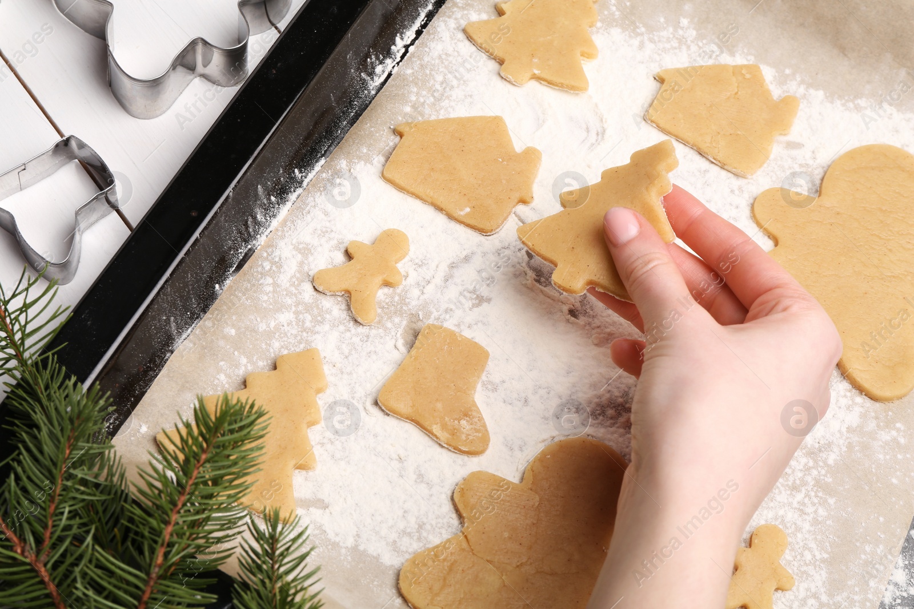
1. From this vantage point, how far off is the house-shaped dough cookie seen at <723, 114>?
around 48.4 cm
